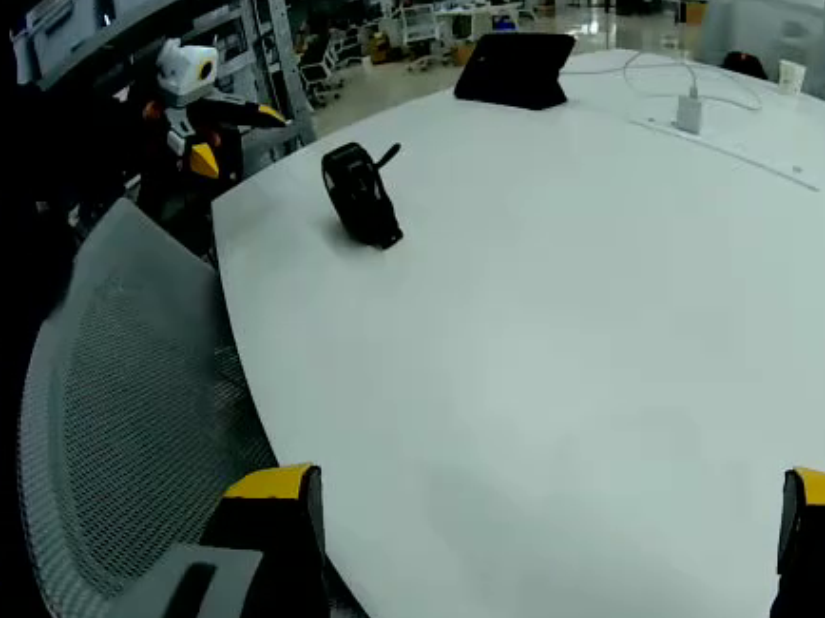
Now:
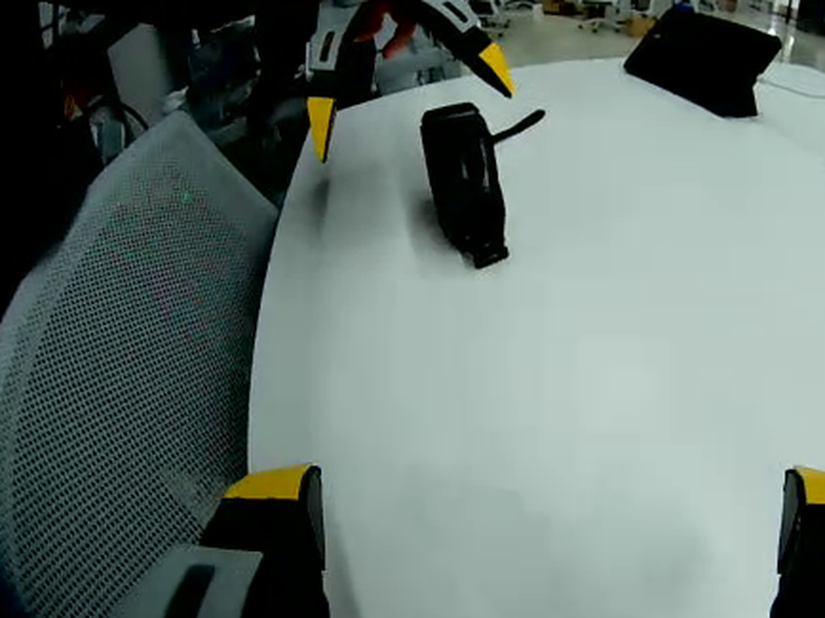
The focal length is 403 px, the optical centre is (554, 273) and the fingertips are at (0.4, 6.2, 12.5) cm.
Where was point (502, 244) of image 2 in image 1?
[398, 229]
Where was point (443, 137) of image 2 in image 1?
[339, 171]
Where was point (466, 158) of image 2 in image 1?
[363, 177]
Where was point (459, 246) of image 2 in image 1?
[368, 240]
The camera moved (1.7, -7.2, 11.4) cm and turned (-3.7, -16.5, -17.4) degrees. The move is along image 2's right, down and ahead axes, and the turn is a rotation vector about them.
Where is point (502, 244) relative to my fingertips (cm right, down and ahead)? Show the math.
Same point in image 1: (398, 229)
Lens distortion: too large to triangulate
Estimated depth ≈ 26.7 cm
Right of the camera = (x − centre x) × depth ÷ focal length = (502 − 554) × 26.7 ÷ 403 = -3.4 cm
Down from the camera = (y − centre y) × depth ÷ focal length = (244 − 273) × 26.7 ÷ 403 = -1.9 cm
From the fingertips = (right, down, depth) − fingertips = (-3.4, -1.9, 26.7) − (0.4, 6.2, 12.5) = (-3.8, -8.1, 14.2) cm
Between the fingers? no
